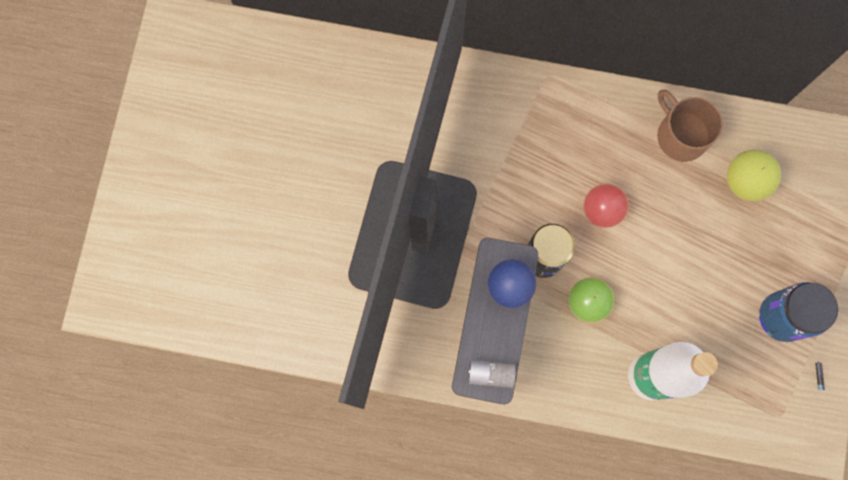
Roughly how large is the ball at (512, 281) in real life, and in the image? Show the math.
Physical size ≈ 6.5 cm
Edges: (512, 259), (512, 307)
Size in the image = 307 − 259 = 48 px
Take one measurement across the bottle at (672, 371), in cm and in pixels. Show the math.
Physical size ≈ 7.1 cm
Edges: (669, 345), (676, 397)
Size in the image = √((676 − 669)² + (397 − 345)²) = 52 px
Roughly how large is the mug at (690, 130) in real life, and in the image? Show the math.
Physical size ≈ 10.1 cm
Edges: (690, 97), (690, 160)
Size in the image = 160 − 97 = 63 px
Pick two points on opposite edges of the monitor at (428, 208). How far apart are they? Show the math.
Physical size ≈ 16.8 cm
Edges: (370, 193), (470, 219)
Size in the image = √((470 − 370)² + (219 − 193)²) = 103 px
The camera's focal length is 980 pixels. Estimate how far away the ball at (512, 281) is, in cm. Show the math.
Distance from the camera = focal length × physical size / size in the image = 980 × 6.5 / 48 = 132.7 cm
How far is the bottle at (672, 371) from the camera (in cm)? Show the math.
Distance from the camera = focal length × physical size / size in the image = 980 × 7.1 / 52 = 133.8 cm
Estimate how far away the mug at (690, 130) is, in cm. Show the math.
Distance from the camera = focal length × physical size / size in the image = 980 × 10.1 / 63 = 157.1 cm
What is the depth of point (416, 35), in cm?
220.5
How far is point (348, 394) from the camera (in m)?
1.112
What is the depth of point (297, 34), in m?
1.654
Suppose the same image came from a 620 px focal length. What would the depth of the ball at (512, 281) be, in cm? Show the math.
Distance from the camera = focal length × physical size / size in the image = 620 × 6.5 / 48 = 84.0 cm
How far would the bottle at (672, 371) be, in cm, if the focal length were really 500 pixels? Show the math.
Distance from the camera = focal length × physical size / size in the image = 500 × 7.1 / 52 = 68.3 cm
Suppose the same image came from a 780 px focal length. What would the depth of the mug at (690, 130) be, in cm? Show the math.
Distance from the camera = focal length × physical size / size in the image = 780 × 10.1 / 63 = 125.0 cm
